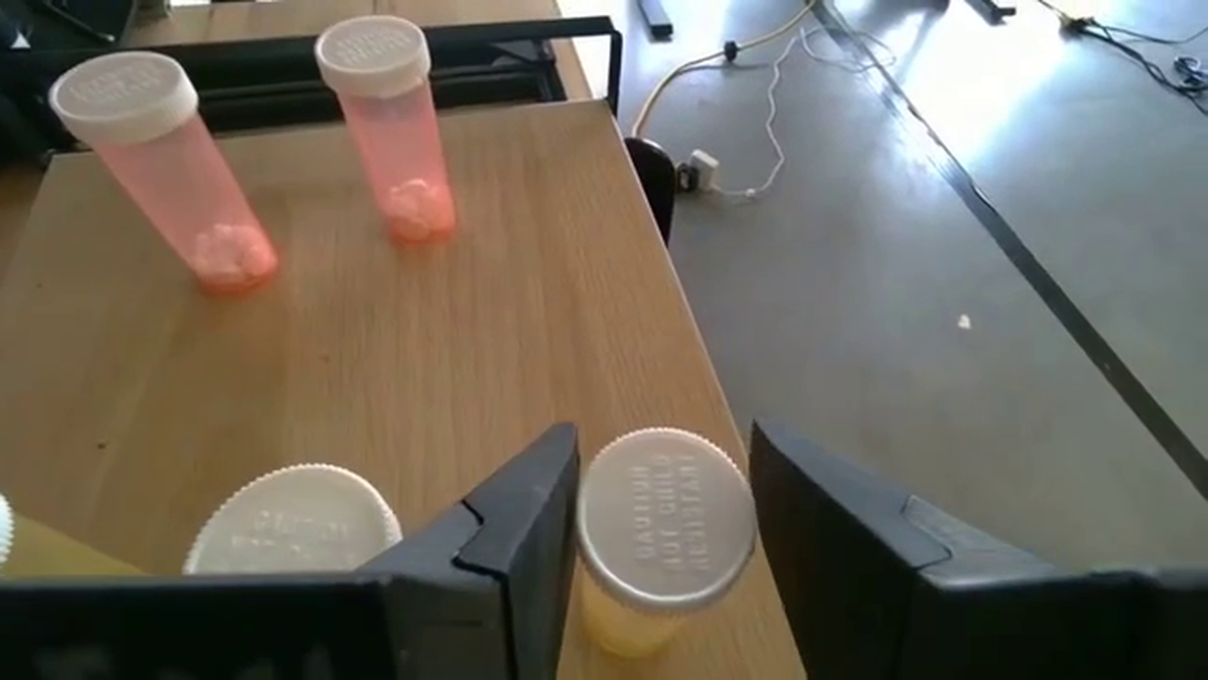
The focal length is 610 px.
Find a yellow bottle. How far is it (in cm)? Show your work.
Location: (665, 526)
Opposite edges: (580, 543), (754, 543)
Size in pixels = 754 - 580 = 174 px
True size: about 2.4 cm
Distance from the camera = focal length * true size / size in pixels = 610 * 2.4 / 174 = 8.4 cm
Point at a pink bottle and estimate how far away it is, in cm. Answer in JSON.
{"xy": [123, 97], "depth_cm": 13.4}
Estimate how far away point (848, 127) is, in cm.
187.8
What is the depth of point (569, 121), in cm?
23.3
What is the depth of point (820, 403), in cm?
132.8
